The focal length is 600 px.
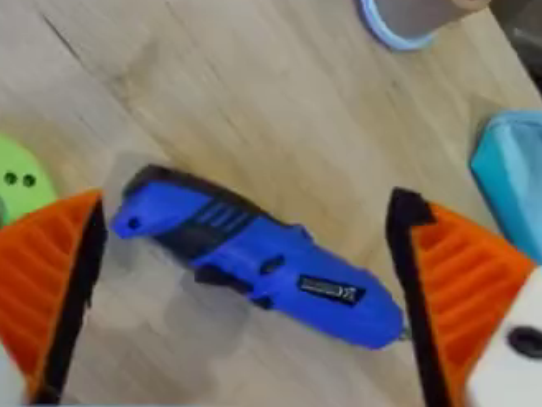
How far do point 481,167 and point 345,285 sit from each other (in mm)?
195

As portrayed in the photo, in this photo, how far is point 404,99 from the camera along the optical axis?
462 mm

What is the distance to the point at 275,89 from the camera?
0.40m

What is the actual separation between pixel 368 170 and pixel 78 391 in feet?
0.80

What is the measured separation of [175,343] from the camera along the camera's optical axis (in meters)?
0.35

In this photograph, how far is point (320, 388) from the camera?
40.7cm

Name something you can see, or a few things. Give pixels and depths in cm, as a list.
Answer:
- blue screwdriver (252,262): 33.8 cm

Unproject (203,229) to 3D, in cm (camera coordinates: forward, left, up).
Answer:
(32.3, 3.7, -1.4)

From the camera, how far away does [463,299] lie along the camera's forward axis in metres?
0.14

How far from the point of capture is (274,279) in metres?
0.34

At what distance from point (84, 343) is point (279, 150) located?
17.0cm

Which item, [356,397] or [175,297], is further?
[356,397]

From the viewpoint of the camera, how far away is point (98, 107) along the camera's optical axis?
1.075ft

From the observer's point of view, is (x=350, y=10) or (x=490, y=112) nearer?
(x=350, y=10)

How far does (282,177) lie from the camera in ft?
1.30

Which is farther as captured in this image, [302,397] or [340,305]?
[302,397]

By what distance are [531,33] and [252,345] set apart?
5.779 ft

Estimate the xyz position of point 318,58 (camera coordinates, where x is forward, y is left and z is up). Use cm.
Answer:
(41.6, -3.3, 10.0)
